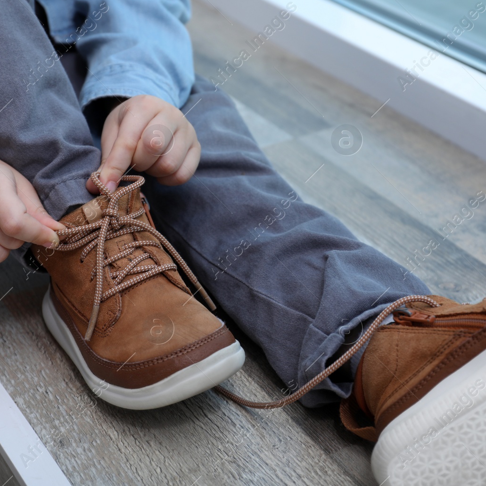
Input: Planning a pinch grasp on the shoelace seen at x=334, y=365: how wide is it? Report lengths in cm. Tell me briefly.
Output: About 0.4 centimeters across.
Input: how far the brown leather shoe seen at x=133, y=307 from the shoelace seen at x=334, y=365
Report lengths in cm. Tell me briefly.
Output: The distance is about 12.6 centimeters.
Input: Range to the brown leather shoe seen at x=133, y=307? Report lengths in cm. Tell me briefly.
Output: 47.5 centimeters, roughly.
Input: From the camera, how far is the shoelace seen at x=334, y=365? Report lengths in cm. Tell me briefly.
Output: I'd estimate 45.4 centimeters.
